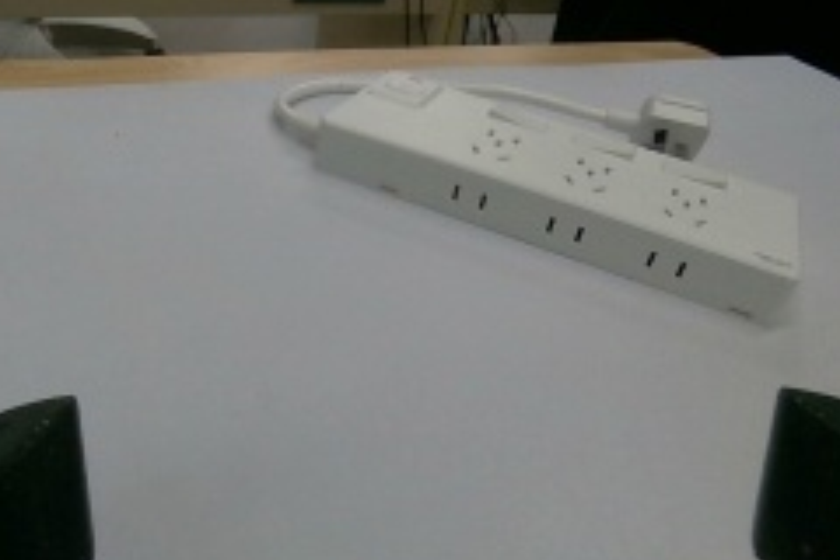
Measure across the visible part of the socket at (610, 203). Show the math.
Actual size: about 21.1 cm
Opposite edges: (330, 110), (794, 264)
Size in the image = sqrt((794 - 330)^2 + (264 - 110)^2) = 489 px
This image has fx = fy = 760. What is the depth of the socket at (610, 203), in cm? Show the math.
Distance from the camera = focal length * actual size / size in the image = 760 * 21.1 / 489 = 32.8 cm
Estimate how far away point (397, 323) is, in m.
0.279
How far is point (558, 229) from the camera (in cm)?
32.8
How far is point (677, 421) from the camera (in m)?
0.260
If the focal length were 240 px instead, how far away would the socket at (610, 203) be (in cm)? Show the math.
Distance from the camera = focal length * actual size / size in the image = 240 * 21.1 / 489 = 10.4 cm
